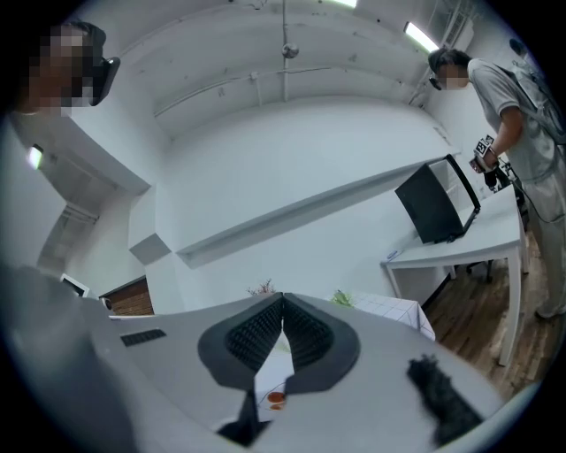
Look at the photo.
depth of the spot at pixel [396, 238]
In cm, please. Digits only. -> 106.3
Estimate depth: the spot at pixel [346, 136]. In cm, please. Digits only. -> 122.1
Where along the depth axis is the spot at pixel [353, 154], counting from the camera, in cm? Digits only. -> 114.6
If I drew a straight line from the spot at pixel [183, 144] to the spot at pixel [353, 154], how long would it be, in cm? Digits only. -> 193.2
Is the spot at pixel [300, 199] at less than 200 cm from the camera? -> Yes
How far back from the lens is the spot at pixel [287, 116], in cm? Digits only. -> 132.0
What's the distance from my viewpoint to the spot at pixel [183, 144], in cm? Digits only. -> 123.1
